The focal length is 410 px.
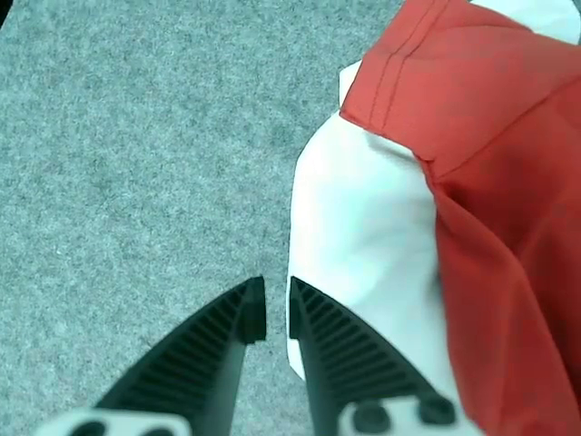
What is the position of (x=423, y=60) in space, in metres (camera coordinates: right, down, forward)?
(0.052, -0.061, 0.158)

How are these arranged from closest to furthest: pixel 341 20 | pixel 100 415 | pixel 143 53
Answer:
pixel 100 415 → pixel 341 20 → pixel 143 53

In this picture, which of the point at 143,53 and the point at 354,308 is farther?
the point at 143,53

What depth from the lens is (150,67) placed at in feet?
0.768

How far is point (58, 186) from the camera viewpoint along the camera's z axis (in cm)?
24.7

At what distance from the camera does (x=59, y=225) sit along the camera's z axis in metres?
0.247

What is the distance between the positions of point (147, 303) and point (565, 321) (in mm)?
202

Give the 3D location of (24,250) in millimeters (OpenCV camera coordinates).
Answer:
(-162, 19, 252)

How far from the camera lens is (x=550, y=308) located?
0.133 m

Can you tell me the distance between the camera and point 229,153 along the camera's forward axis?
0.744 feet

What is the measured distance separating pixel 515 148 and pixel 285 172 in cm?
11.3

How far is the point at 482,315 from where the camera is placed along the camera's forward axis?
130 mm

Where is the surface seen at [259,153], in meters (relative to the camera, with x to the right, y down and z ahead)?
(-0.016, -0.036, 0.224)

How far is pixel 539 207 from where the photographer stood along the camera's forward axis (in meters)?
0.137

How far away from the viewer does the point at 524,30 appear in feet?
0.543

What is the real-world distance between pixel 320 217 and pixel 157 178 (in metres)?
0.109

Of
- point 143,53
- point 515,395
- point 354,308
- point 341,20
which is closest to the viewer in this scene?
point 515,395

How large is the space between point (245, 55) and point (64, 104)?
114mm

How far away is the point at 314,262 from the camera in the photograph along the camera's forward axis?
0.177 m

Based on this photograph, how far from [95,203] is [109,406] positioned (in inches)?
7.45

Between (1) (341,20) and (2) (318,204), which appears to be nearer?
(2) (318,204)
